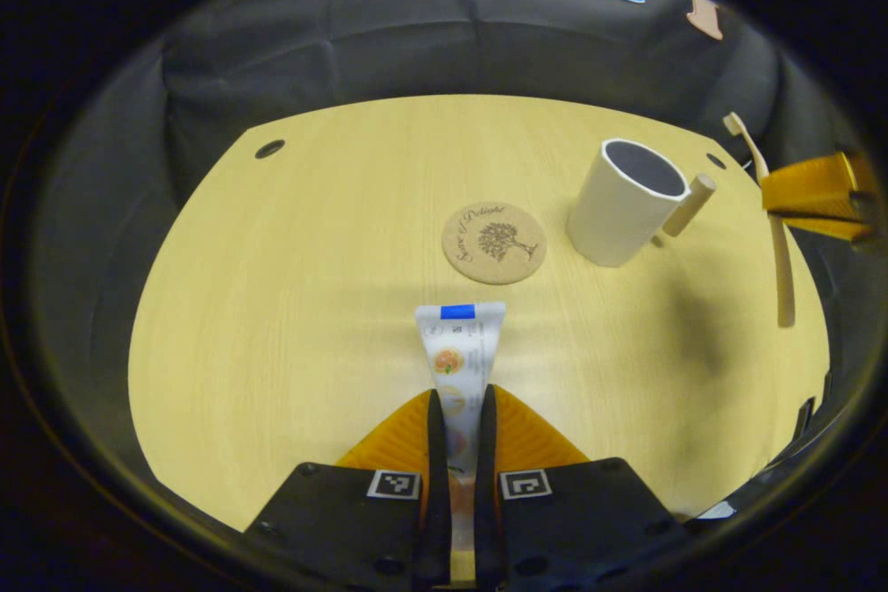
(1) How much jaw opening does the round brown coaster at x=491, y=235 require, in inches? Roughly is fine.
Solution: 4
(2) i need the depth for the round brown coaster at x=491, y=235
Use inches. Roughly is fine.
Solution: 11
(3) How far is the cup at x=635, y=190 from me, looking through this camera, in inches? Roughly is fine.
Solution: 7
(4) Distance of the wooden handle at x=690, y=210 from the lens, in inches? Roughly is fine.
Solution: 8
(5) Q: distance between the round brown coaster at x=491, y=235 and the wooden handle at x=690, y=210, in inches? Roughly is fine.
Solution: 8
